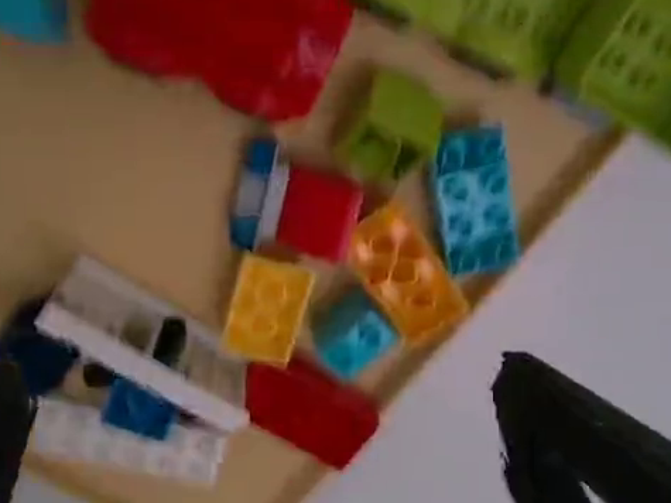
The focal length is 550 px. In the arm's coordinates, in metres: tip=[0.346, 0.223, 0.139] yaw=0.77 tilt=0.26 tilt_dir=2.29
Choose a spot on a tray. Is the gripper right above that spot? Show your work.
Tray: pixel (125, 154)
Spot straight below the gripper: (259, 199)
Error right in the picture ≈ -0.060 m
Error up in the picture ≈ 0.019 m
Picture right, in the arm's axes = (cos(yaw), sin(yaw)) = (cos(0.77), sin(0.77)) = (0.718, 0.696)
Picture up, in the arm's axes = (-sin(yaw), cos(yaw)) = (-0.696, 0.718)
Move = error right × picture right + error up × picture up = -0.060 × (0.718, 0.696) + 0.019 × (-0.696, 0.718) = (-0.056, -0.028) m
New position = tip + move = (0.346, 0.223) + (-0.056, -0.028) = (0.290, 0.195) m
Length of the move = √((-0.056)² + (-0.028)²) = 0.063 m
Lined up (within 0.02 m)? 0.063 ≥ 0.02, so no
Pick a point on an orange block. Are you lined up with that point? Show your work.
Orange block: pixel (406, 270)
Spot straight below the gripper: (259, 199)
Error right in the picture ≈ 0.064 m
Error up in the picture ≈ -0.033 m
Picture right, in the arm's axes = (cos(yaw), sin(yaw)) = (cos(0.77), sin(0.77)) = (0.718, 0.696)
Picture up, in the arm's axes = (-sin(yaw), cos(yaw)) = (-0.696, 0.718)
Move = error right × picture right + error up × picture up = 0.064 × (0.718, 0.696) + (-0.033) × (-0.696, 0.718) = (0.069, 0.021) m
New position = tip + move = (0.346, 0.223) + (0.069, 0.021) = (0.415, 0.244) m
Length of the move = √(0.069² + 0.021²) = 0.072 m
Lined up (within 0.02 m)? 0.072 ≥ 0.02, so no
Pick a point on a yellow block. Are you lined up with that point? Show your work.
Yellow block: pixel (267, 305)
Spot straight below the gripper: (259, 199)
Error right in the picture ≈ 0.003 m
Error up in the picture ≈ -0.047 m
Picture right, in the arm's axes = (cos(yaw), sin(yaw)) = (cos(0.77), sin(0.77)) = (0.718, 0.696)
Picture up, in the arm's axes = (-sin(yaw), cos(yaw)) = (-0.696, 0.718)
Move = error right × picture right + error up × picture up = 0.003 × (0.718, 0.696) + (-0.047) × (-0.696, 0.718) = (0.035, -0.032) m
New position = tip + move = (0.346, 0.223) + (0.035, -0.032) = (0.381, 0.191) m
Length of the move = √(0.035² + (-0.032)²) = 0.047 m
Lined up (within 0.02 m)? 0.047 ≥ 0.02, so no
